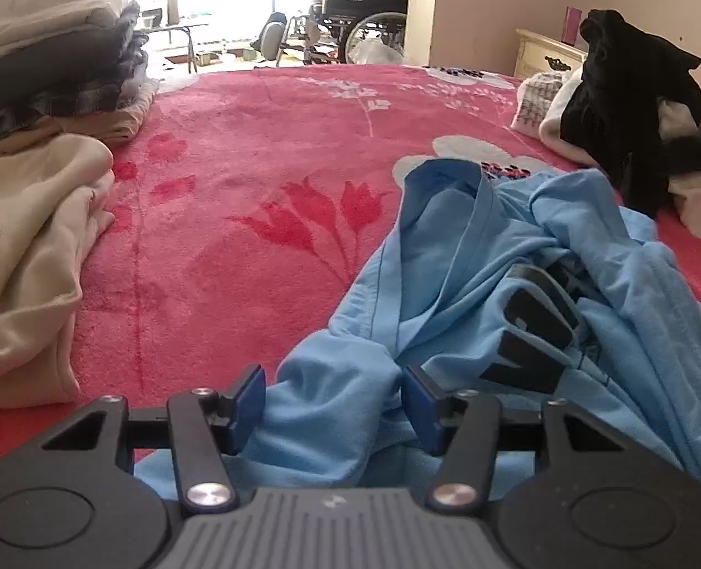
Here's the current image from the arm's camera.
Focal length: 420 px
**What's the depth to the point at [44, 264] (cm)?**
19.5 centimeters.

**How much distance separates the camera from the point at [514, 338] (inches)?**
7.5 inches.

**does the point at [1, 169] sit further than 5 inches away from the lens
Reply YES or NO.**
YES.

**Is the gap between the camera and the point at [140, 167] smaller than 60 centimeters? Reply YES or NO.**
YES.

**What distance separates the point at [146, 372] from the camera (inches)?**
8.2 inches.

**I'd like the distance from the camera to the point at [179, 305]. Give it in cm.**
24.7 centimeters.

